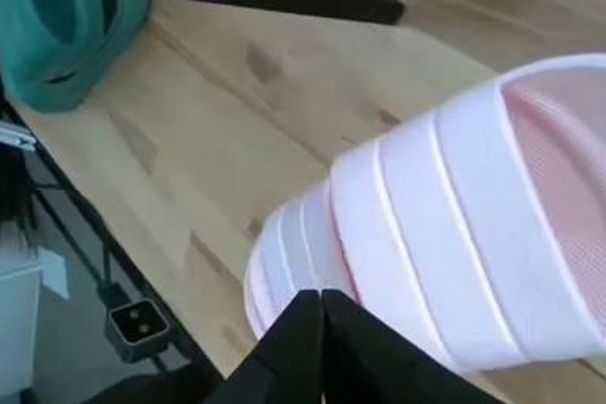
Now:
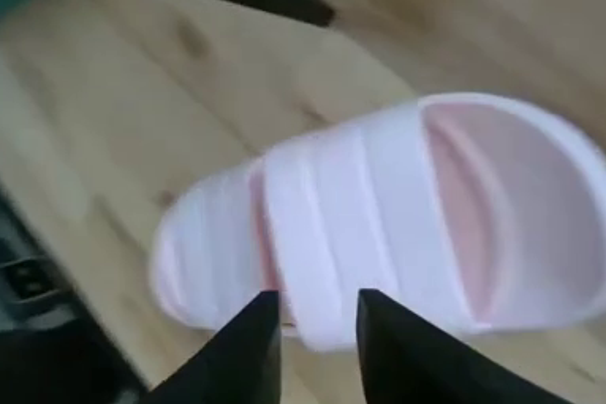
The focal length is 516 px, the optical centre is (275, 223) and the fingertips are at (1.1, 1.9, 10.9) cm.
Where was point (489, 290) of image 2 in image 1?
out of view
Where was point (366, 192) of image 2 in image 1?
[444, 189]
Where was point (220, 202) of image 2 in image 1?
[298, 220]
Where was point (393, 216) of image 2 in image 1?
[479, 213]
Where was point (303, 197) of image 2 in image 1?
[376, 202]
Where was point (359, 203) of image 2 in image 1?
[438, 203]
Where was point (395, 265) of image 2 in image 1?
[488, 274]
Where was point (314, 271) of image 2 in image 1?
[395, 284]
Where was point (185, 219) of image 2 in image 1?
[267, 241]
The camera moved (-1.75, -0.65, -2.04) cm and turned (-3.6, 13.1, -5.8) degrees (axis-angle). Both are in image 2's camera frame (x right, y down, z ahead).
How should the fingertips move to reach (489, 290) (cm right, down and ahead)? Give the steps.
In image 1: out of view, so can't triangulate
Depth by eye ≈ 20.5 cm
Right of the camera = (x − centre x) × depth / focal length = (489 − 275) × 20.5 / 516 = 8.5 cm
Down from the camera = (y − centre y) × depth / focal length = (290 − 223) × 20.5 / 516 = 2.7 cm
From the fingertips = (right, down, depth) − fingertips = (8.5, 2.7, 20.5) − (1.1, 1.9, 10.9) = (7.4, 0.8, 9.6) cm
Between the fingers? no
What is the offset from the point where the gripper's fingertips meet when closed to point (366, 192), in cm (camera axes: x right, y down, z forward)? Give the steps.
In image 1: (444, 189)
Lens distortion: small
With the camera's turn undone = (444, 189) rotated by (3.6, -13.1, 5.8) degrees = (325, 169)
Shift in x = 325 − 366 = -41 px
Pixels from centre = 325 − 275 = 50 px
Depth = (focal length × move right − pixels from centre × move ahead) / shift = (516 × (-1.75) − 50 × (-2.04)) / (-41) = (-903 − (-102)) / (-41) = -801 / (-41) = 19.5 cm
Right of the camera = (x − centre x) × depth / focal length = (366 − 275) × 19.5 / 516 = 3.4 cm
Down from the camera = (y − centre y) × depth / focal length = (192 − 223) × 19.5 / 516 = -1.2 cm
From the fingertips = (right, down, depth) − fingertips = (3.4, -1.2, 19.5) − (1.1, 1.9, 10.9) = (2.3, -3.1, 8.6) cm
Between the fingers? no
